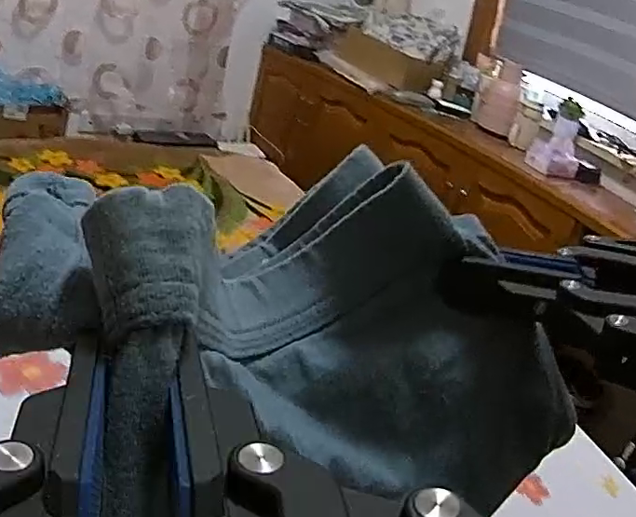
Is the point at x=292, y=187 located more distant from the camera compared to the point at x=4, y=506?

Yes

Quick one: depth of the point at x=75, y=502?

7 centimeters

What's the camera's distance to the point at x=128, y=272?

10 centimeters

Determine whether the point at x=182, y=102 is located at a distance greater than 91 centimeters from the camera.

Yes

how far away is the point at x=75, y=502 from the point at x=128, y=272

4 centimeters

